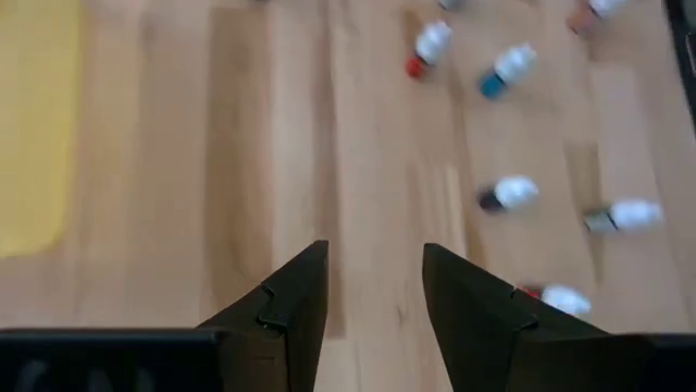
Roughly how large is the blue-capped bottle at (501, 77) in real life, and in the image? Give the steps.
Actual span ≈ 4.5 cm
Endpoints: (484, 95), (531, 48)
Span in pixels = √((531 - 484)² + (95 - 48)²) = 66 px
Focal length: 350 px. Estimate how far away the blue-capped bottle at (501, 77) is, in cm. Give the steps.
Distance from the camera = focal length · actual span / span in pixels = 350 · 4.5 / 66 = 23.9 cm
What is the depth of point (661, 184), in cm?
28.7
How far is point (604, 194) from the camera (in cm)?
27.4
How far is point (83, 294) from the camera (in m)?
0.198
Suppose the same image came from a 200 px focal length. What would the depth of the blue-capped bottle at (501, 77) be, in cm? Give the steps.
Distance from the camera = focal length · actual span / span in pixels = 200 · 4.5 / 66 = 13.6 cm
